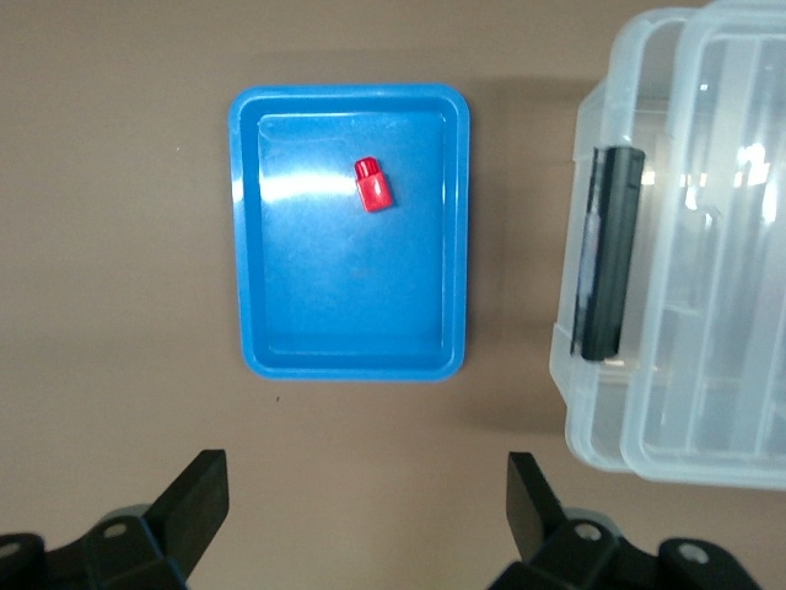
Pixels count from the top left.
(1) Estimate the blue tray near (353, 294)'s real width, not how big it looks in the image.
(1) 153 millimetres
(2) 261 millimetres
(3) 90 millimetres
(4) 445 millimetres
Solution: 2
